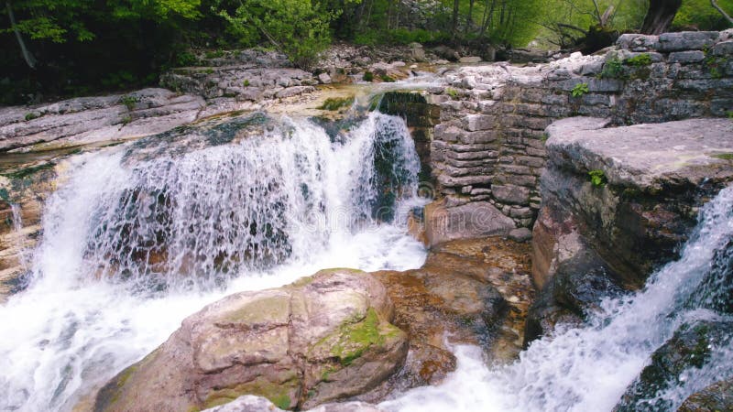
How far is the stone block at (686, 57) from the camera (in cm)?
435.5
